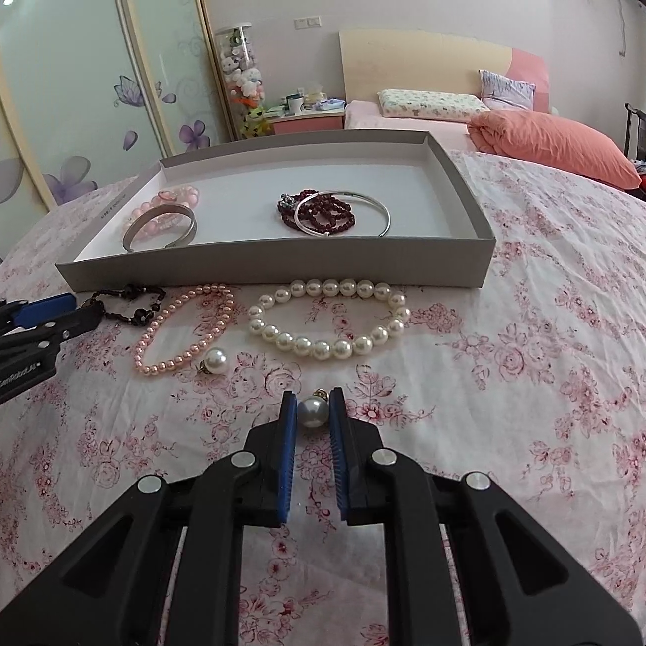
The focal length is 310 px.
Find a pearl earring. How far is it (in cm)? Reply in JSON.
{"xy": [312, 411], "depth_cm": 11.8}
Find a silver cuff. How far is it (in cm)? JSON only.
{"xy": [188, 236], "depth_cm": 22.1}
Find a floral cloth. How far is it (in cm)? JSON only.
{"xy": [563, 377], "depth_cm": 11.4}
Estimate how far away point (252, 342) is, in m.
0.156
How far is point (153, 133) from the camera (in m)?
1.180
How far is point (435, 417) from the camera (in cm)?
11.7
